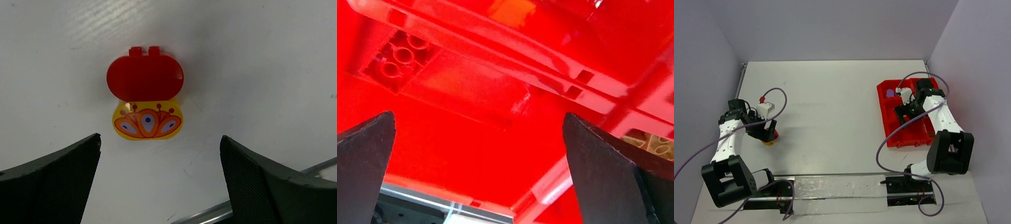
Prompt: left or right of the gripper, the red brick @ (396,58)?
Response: left

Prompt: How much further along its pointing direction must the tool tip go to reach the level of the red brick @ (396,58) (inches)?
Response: 2.2

